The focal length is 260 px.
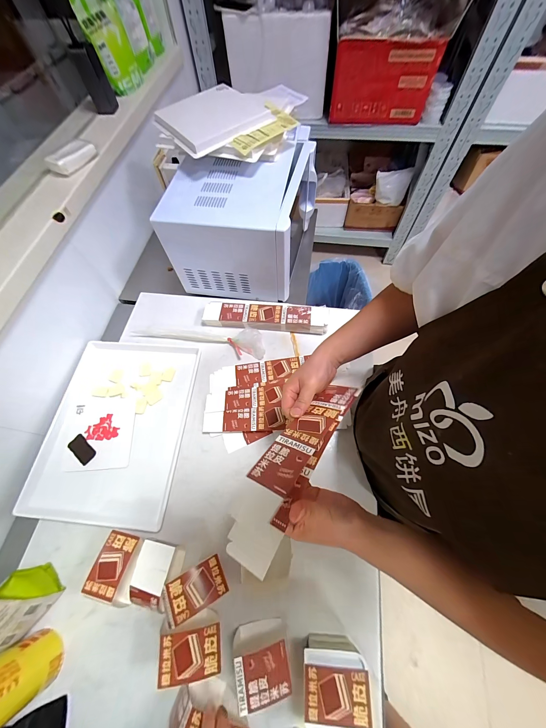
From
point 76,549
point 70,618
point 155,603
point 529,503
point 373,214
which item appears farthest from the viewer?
point 373,214

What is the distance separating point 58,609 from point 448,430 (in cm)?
75.5

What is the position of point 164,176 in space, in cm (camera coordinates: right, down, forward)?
(-41.6, -71.5, 97.6)

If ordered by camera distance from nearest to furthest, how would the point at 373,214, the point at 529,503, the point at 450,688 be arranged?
1. the point at 529,503
2. the point at 450,688
3. the point at 373,214

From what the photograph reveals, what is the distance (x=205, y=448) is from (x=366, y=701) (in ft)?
1.558

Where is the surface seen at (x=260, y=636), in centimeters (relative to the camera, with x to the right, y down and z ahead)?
(-2.3, 48.9, 45.9)

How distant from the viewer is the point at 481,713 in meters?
1.034

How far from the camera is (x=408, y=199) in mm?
1503

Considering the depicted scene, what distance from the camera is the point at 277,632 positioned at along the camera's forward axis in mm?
462

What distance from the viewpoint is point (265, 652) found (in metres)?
0.391

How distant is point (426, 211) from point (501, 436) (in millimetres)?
1768

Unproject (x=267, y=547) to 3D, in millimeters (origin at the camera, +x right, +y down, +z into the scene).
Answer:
(-6, 205, 287)

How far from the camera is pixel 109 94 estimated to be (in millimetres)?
768

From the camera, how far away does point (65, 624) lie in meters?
0.483

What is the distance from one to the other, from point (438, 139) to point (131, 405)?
176.3 centimetres

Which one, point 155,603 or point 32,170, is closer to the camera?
point 155,603

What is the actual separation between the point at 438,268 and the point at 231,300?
2.006 ft

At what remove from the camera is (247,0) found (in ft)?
2.934

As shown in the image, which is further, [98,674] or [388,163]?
[388,163]

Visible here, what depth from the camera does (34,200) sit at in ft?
1.957

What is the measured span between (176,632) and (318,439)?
0.401 m

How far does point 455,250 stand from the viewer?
0.261m
